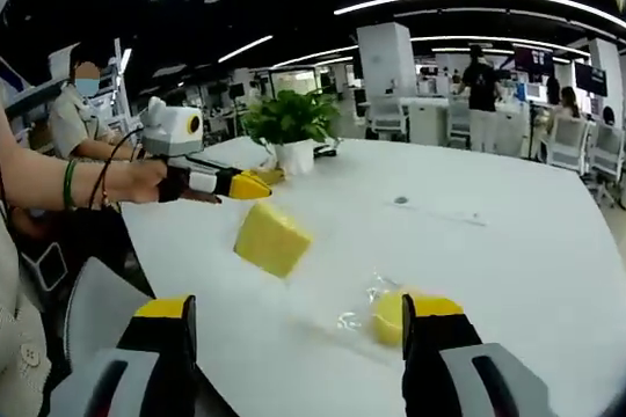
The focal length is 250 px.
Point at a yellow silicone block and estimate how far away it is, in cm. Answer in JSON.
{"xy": [271, 241], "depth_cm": 29.4}
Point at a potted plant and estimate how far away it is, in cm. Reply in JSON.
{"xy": [292, 119], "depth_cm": 81.9}
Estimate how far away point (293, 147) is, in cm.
87.9
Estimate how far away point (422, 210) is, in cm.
56.3
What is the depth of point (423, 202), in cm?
60.0
